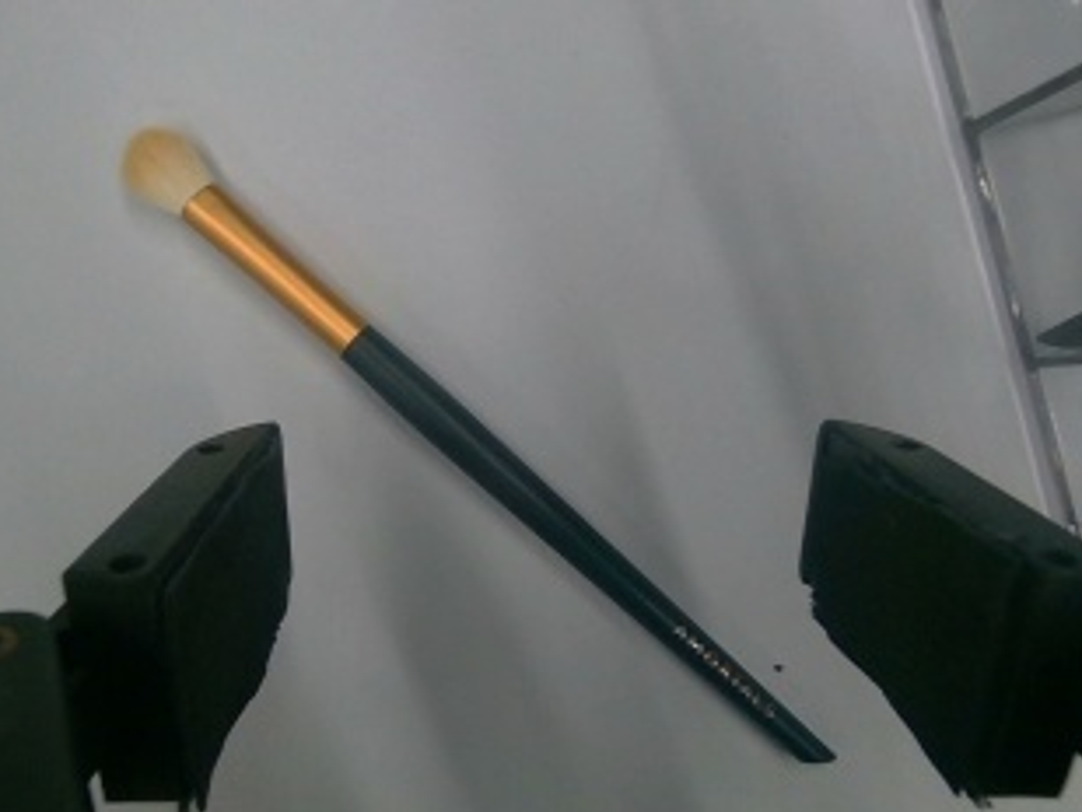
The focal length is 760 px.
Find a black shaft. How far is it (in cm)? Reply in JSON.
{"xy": [414, 393], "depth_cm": 12.4}
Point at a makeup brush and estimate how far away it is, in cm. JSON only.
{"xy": [166, 176], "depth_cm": 12.0}
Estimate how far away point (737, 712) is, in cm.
13.5
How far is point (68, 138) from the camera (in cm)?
12.7
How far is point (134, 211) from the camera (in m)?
0.128
